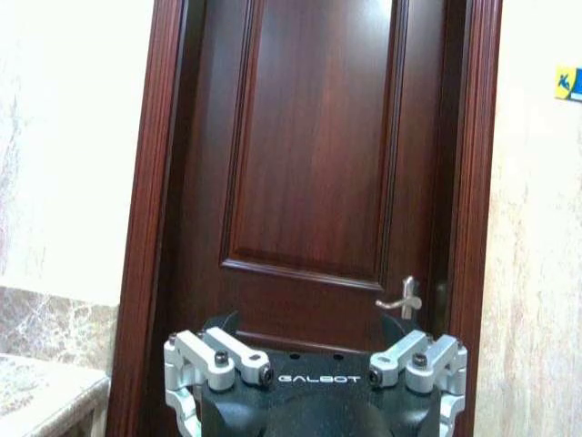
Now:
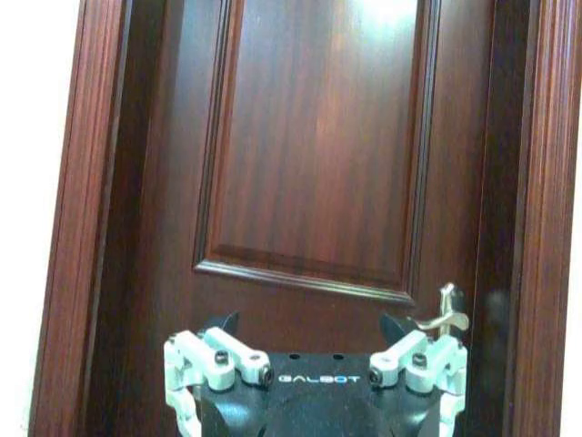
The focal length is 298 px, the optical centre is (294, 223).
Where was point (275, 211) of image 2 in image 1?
[281, 222]
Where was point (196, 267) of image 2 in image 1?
[222, 264]
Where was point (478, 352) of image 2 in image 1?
[429, 324]
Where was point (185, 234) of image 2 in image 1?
[213, 240]
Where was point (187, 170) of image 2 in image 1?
[215, 192]
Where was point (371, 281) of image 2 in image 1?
[352, 274]
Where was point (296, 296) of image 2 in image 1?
[296, 285]
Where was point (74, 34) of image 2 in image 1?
[137, 97]
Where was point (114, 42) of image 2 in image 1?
[167, 104]
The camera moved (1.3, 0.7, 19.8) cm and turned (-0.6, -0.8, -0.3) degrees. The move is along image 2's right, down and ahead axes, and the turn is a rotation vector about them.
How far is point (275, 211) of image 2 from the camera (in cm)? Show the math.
In image 1: (281, 222)
Lens distortion: small
With the camera's turn undone = (281, 222) rotated by (0.6, 0.8, 0.3) degrees = (285, 219)
Shift in x = 285 - 275 = 10 px
Pixels from centre = 285 - 294 = -9 px
Depth = (focal length · move right - pixels from centre · move ahead) / shift = (298 · 1.3 - (-9) · 19.8) / 10 = (387.4 - (-178.2)) / 10 = 565.6 / 10 = 56.6 cm
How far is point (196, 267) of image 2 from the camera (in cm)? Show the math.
In image 1: (222, 264)
Lens distortion: small, but non-square pixels can throw off triangulation
Estimated depth ≈ 56.0 cm
